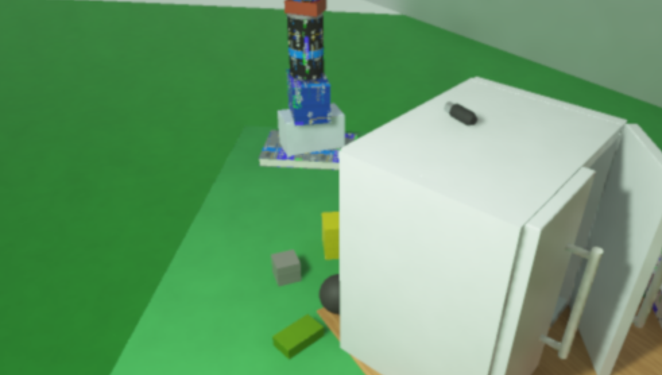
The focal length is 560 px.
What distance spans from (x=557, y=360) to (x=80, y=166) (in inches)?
99.38

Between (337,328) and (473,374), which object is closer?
(473,374)

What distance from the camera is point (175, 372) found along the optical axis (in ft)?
2.325

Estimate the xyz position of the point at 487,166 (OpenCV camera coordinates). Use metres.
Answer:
(0.157, -0.021, 0.549)

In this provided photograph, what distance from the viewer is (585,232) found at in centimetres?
71.4

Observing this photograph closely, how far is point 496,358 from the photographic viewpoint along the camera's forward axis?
0.554 m

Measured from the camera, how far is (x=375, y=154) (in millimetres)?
572

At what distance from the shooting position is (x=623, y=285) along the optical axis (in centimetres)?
61.7

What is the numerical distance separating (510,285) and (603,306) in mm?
249

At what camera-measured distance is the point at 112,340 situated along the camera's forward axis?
1.800 m

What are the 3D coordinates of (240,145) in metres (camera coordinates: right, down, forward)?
(-0.191, -0.090, 1.224)

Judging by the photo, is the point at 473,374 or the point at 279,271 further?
the point at 279,271

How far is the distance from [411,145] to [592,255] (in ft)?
0.710

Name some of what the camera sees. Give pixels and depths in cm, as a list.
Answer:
- box [309,101]: 107.5 cm
- block [298,336]: 73.0 cm

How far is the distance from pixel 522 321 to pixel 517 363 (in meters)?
0.082

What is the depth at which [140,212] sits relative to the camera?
2.403 m

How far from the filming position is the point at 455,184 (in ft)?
1.712

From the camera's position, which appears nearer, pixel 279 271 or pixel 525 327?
pixel 525 327
